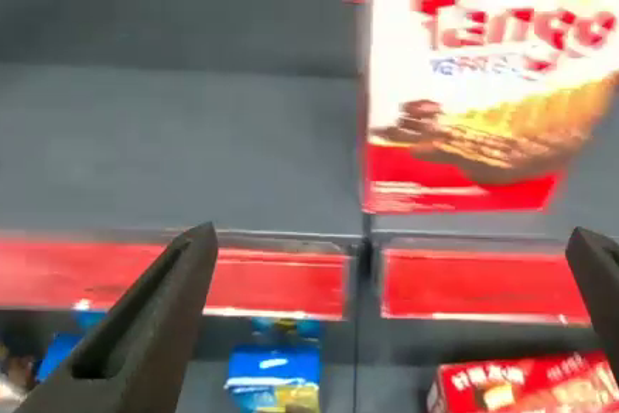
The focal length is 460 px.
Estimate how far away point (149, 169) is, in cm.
26.7
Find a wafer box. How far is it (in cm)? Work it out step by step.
Position in the image: (478, 99)
Edges: (368, 106), (606, 106)
Apparent span = 606 - 368 = 238 px
Real span: about 10.1 cm
Distance = focal length * real span / apparent span = 460 * 10.1 / 238 = 19.5 cm
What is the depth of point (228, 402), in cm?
58.8
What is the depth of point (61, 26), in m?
0.352
